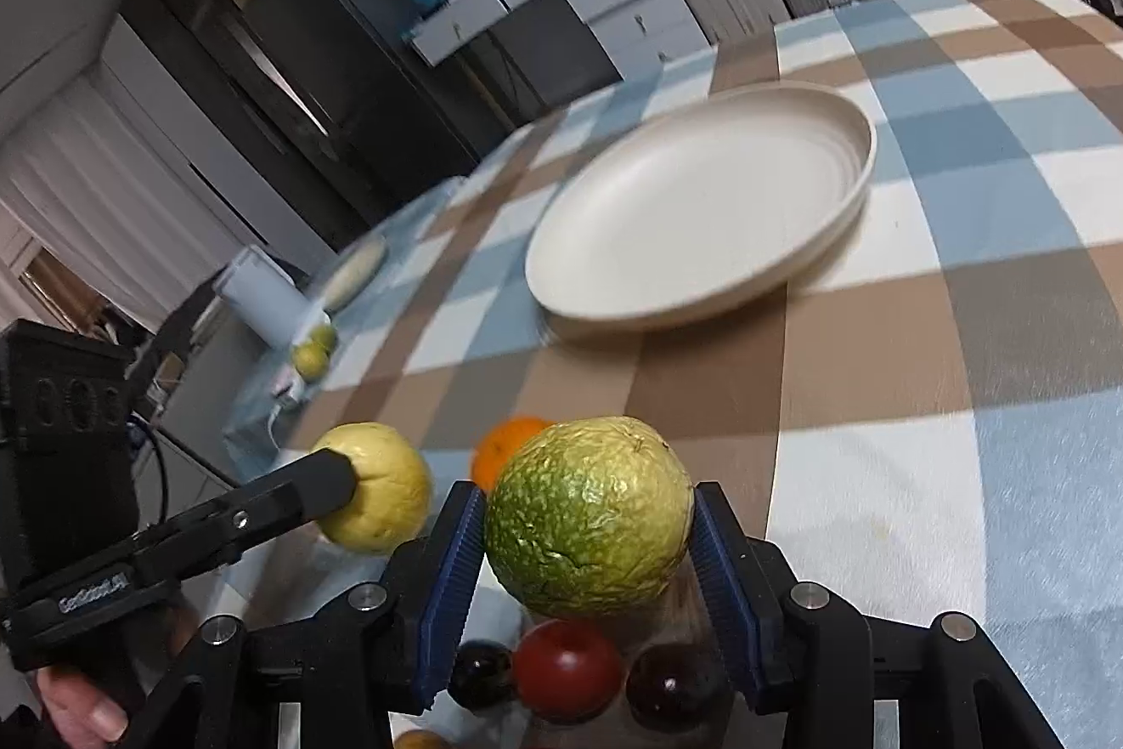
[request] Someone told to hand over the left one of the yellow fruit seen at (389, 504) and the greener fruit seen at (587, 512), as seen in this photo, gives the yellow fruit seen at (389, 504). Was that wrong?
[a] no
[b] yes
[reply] a
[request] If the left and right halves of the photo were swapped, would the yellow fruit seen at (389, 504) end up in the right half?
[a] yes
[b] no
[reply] a
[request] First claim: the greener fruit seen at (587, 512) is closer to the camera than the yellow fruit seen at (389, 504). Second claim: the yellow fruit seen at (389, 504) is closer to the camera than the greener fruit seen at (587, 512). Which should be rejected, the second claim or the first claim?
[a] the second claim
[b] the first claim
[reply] a
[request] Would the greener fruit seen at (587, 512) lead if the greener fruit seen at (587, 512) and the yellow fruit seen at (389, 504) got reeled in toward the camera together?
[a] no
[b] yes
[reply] b
